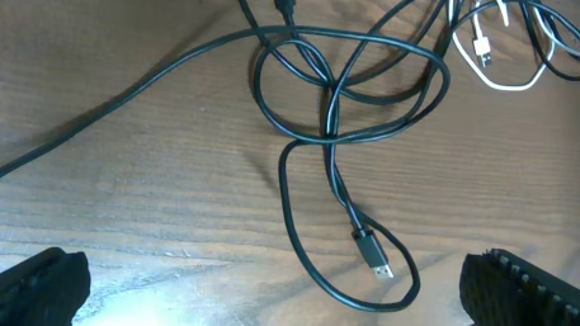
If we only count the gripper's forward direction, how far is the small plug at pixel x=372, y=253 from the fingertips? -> 0.163 m.
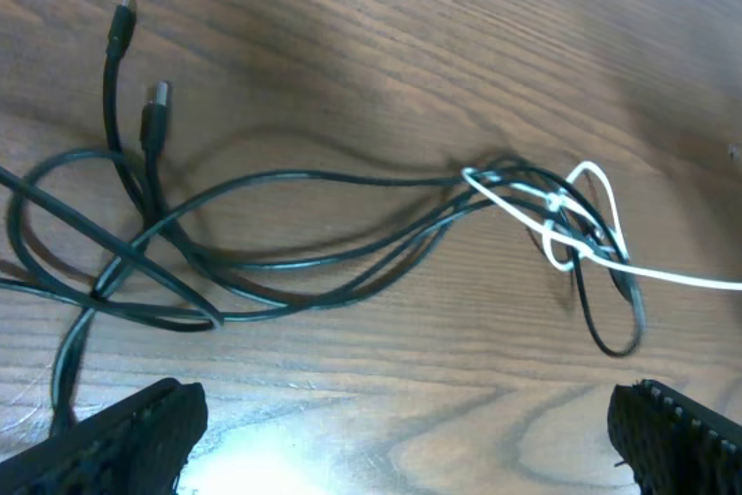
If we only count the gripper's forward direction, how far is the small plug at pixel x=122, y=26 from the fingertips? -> 0.181 m.
